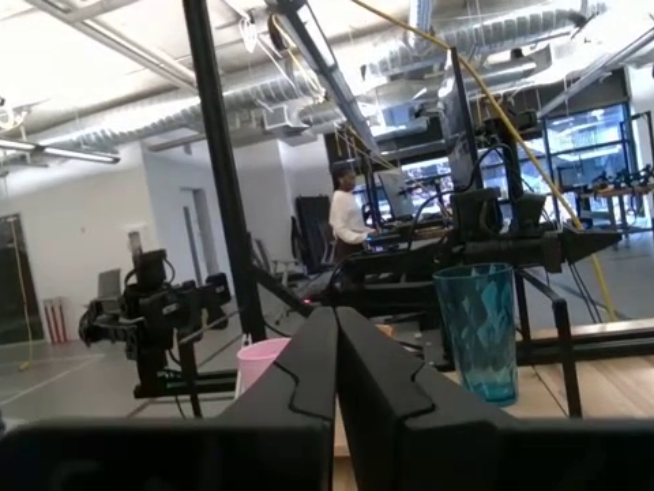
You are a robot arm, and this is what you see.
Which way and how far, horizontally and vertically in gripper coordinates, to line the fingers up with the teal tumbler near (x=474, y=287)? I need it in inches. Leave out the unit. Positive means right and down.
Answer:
7.3, 6.1
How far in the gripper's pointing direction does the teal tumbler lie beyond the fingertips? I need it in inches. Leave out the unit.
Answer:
13.7
